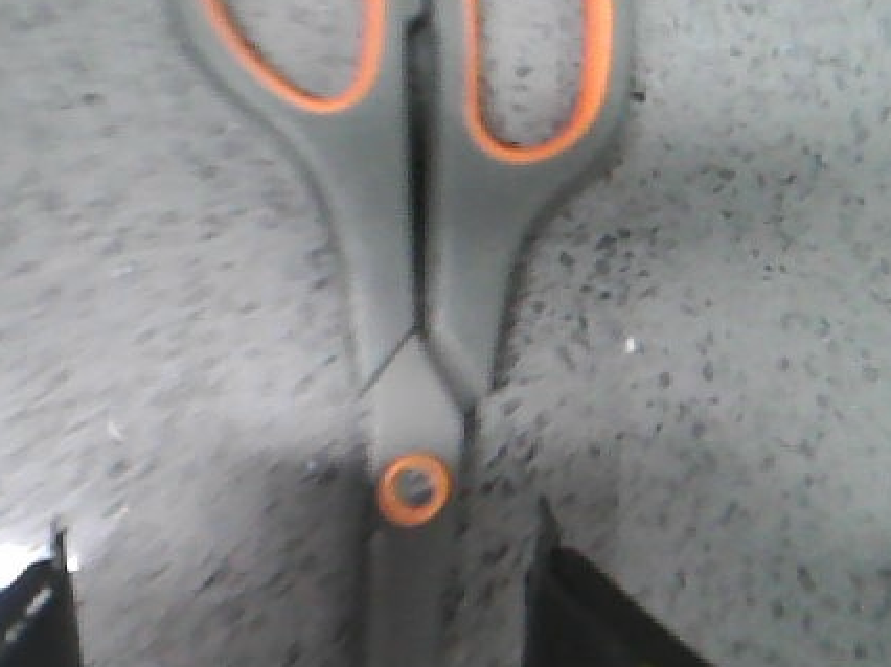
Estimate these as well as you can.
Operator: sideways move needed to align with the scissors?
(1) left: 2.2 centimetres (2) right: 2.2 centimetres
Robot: 2
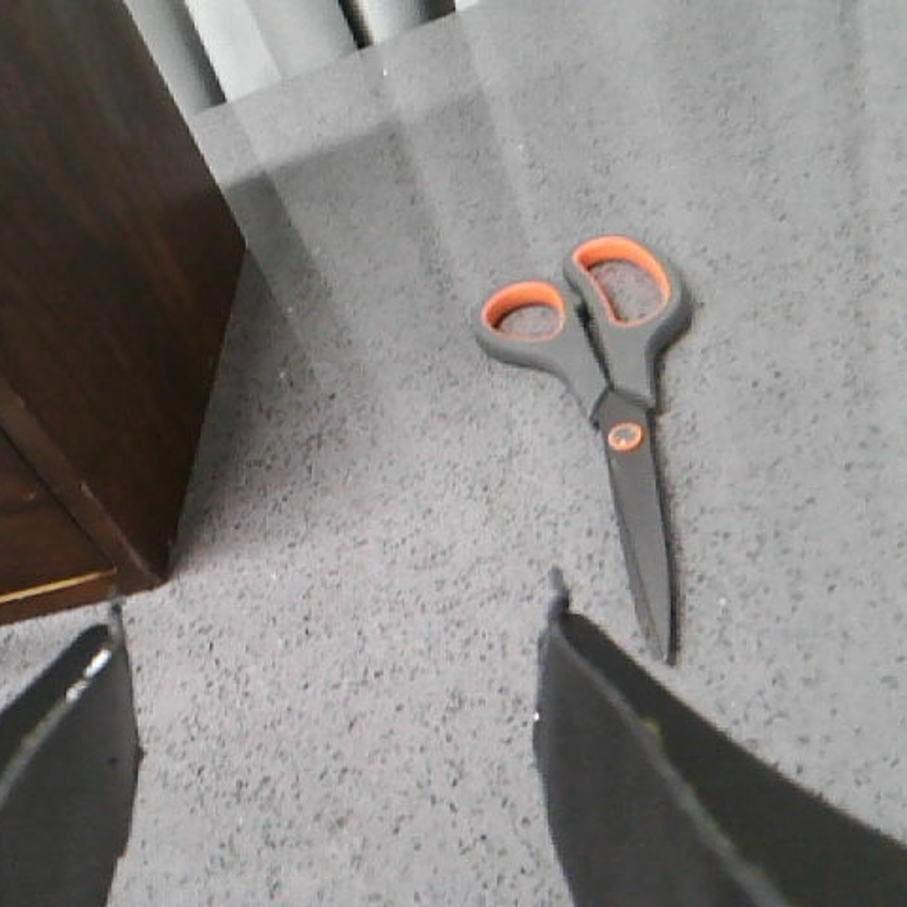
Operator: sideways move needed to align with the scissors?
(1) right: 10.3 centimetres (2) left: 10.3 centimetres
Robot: 1
